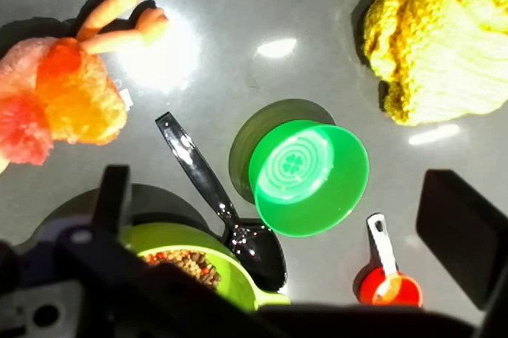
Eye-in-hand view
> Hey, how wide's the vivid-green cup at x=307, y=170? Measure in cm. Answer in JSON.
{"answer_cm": 11.9}
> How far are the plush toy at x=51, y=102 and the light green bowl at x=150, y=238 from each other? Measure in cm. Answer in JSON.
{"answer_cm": 15.6}
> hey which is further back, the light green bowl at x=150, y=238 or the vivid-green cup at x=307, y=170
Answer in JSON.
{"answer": "vivid-green cup"}
